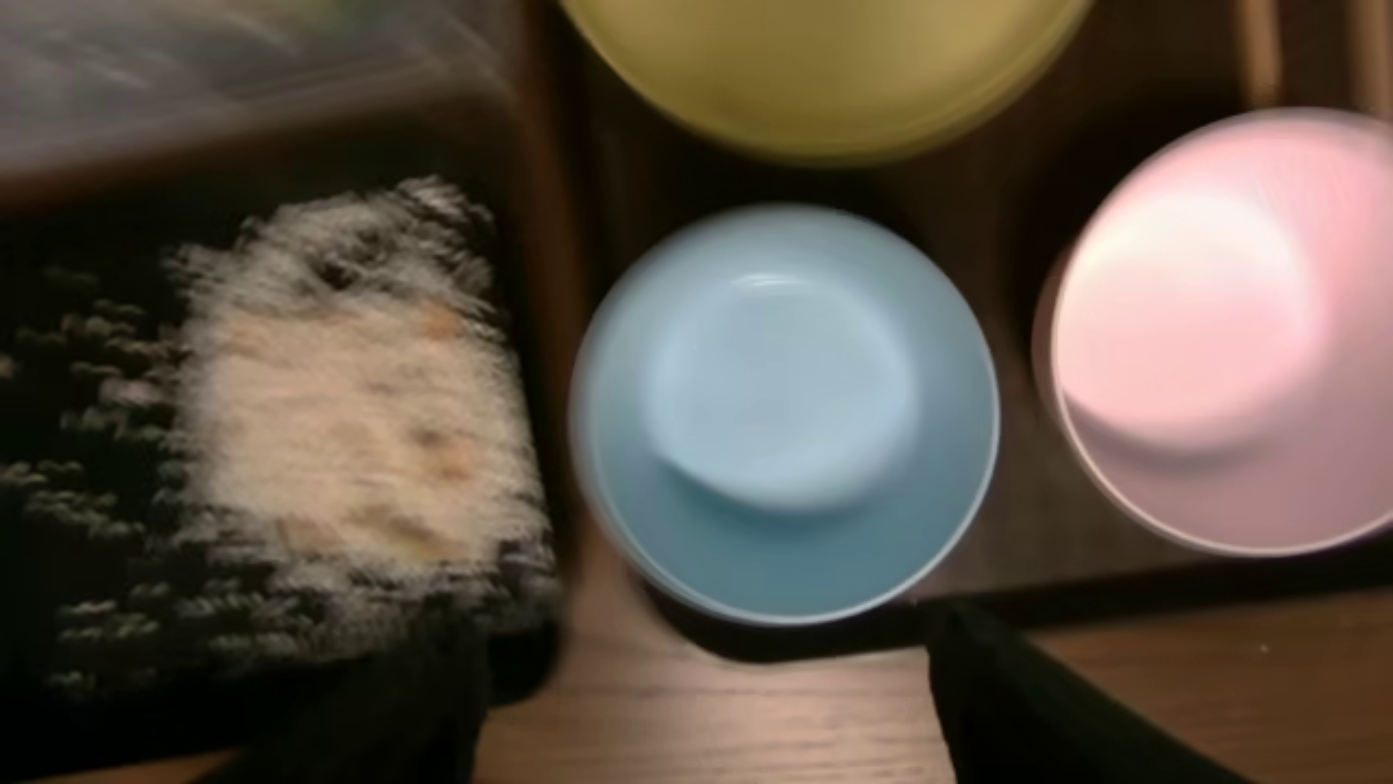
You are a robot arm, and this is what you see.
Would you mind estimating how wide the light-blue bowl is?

~0.125 m.

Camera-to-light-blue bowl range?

~0.238 m.

